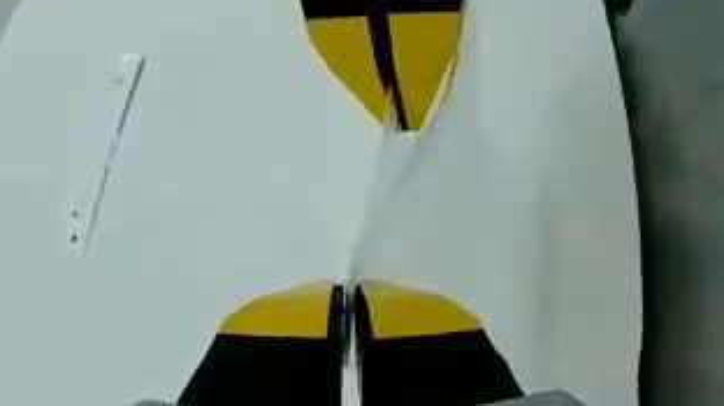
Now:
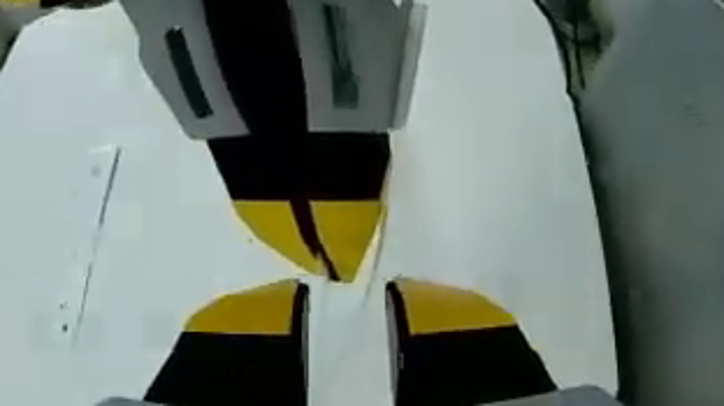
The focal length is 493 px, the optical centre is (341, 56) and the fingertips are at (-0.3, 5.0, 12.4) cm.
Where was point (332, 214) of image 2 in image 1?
[410, 32]
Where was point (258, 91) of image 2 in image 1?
out of view
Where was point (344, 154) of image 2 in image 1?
out of view
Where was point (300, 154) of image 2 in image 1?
out of view
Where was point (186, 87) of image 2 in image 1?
out of view
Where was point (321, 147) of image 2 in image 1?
out of view
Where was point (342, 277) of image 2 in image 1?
[410, 124]
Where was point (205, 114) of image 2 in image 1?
out of view
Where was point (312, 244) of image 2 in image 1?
[385, 74]
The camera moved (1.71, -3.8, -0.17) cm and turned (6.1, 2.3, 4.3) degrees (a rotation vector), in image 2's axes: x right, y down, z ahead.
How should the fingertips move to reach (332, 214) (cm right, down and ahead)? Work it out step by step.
Match in image 1: (410, 32)
Lens distortion: small
Corrected for the turn = (410, 32) rotated by (-6.1, -2.3, -4.3) degrees = (390, 80)
Disparity in y = 80 − 214 = -134 px
Pixels from centre = 80 − 56 = 24 px
Depth = (focal length × move down − pixels from centre × move ahead) / disparity = (493 × (-3.8) − 24 × (-0.17)) / (-134) = (-1873.4 − (-4.08)) / (-134) = -1869.32 / (-134) = 14.0 cm
Right of the camera ≈ -0.2 cm
Down from the camera ≈ 4.7 cm
From the fingertips = (right, down, depth) − fingertips = (-0.2, 4.7, 14.0) − (-0.3, 5.0, 12.4) = (0.1, -0.3, 1.6) cm
Between the fingers? no
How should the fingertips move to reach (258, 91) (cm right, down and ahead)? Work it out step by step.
Match in image 1: out of view, so can't triangulate
Depth ≈ 13.1 cm
Right of the camera = (x − centre x) × depth / focal length = (258 − 341) × 13.1 / 493 = -2.2 cm
Down from the camera = (y − centre y) × depth / focal length = (91 − 56) × 13.1 / 493 = 0.9 cm
From the fingertips = (right, down, depth) − fingertips = (-2.2, 0.9, 13.1) − (-0.3, 5.0, 12.4) = (-1.9, -4.1, 0.7) cm
Between the fingers? no
